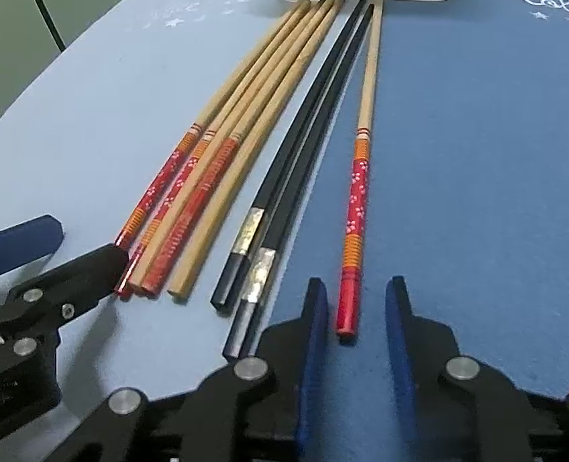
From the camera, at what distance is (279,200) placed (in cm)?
16.3

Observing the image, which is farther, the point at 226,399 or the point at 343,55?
the point at 343,55

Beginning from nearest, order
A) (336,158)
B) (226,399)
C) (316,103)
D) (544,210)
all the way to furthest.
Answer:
(226,399)
(544,210)
(336,158)
(316,103)

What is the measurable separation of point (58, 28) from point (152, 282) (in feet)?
4.881

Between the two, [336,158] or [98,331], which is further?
[336,158]

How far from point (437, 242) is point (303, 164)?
64mm

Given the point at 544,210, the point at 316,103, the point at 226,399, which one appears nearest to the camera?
the point at 226,399

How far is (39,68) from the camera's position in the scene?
3.955ft

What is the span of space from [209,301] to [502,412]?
0.107m

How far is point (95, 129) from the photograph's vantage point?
0.239 metres

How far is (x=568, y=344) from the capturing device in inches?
3.94

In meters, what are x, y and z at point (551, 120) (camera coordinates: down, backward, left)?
(-0.048, -0.151, -0.118)

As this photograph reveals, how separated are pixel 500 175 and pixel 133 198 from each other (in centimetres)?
16.3

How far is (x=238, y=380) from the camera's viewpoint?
76mm

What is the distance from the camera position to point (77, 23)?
123.6 cm

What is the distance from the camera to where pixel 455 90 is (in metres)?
0.177

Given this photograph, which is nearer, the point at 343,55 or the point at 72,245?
the point at 72,245

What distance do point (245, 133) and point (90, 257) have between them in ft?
0.303

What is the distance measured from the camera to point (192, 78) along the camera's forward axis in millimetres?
242

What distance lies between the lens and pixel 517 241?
0.411 ft

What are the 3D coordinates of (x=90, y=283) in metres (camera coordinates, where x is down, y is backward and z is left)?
(0.020, -0.138, 0.071)

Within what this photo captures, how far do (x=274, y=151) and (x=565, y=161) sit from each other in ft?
0.416

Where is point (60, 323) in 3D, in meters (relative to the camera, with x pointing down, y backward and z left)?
(0.031, -0.119, 0.075)
